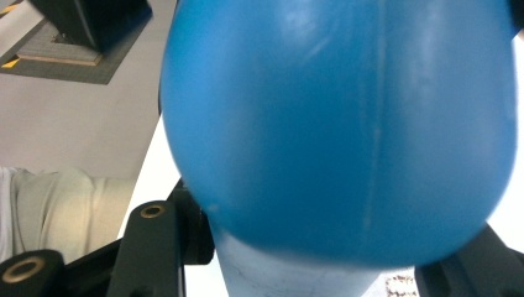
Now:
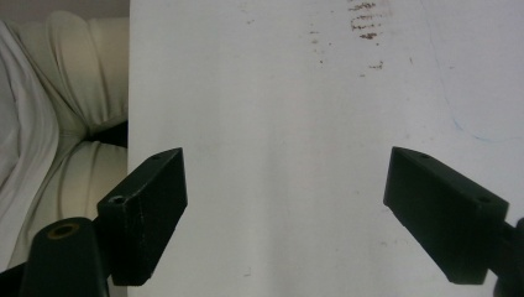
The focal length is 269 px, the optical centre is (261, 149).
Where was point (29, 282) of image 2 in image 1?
on the gripper
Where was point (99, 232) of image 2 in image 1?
on the gripper
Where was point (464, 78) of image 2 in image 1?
out of view
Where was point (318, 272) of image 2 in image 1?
out of view
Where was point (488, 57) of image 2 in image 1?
out of view
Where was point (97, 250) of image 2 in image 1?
on the gripper
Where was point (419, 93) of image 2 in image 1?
out of view
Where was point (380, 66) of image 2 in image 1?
out of view
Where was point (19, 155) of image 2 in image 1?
out of view
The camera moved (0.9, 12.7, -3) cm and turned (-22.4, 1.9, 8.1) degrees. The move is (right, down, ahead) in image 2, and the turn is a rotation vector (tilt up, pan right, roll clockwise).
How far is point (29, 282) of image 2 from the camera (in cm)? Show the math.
Match in image 1: it moves with the camera, so can't triangulate
Depth by eye ≈ 4.9 cm
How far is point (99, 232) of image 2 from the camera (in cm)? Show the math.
Match in image 1: it moves with the camera, so can't triangulate
Depth by eye ≈ 6.7 cm
